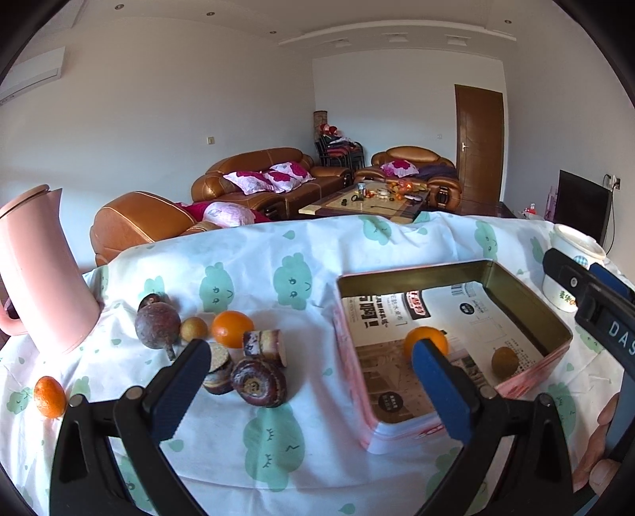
What depth would a depth sensor at the camera report for point (x=165, y=241)?
1. 51.4 cm
2. 31.2 cm
Answer: 2
If you measured from the camera, would point (x=473, y=280) or point (x=180, y=382) be closer?
1. point (x=180, y=382)
2. point (x=473, y=280)
Answer: 1
what's the real distance point (x=473, y=280) to point (x=165, y=241)
1. 20.7 cm
2. 42.4 cm
Answer: 2
What distance is point (x=253, y=176) from the camera at?
1. 143.1 cm
2. 228.2 cm
3. 364.0 cm
Answer: 2
Depth of point (x=244, y=119) from the viewer?
1. 488.4 cm
2. 268.9 cm
3. 1611.5 cm
4. 887.2 cm
Answer: 2
Based on this photo, what's the distance between point (x=253, y=176) and point (x=348, y=388)?
1. 129.4 cm
2. 68.7 cm
3. 243.7 cm
Answer: 3
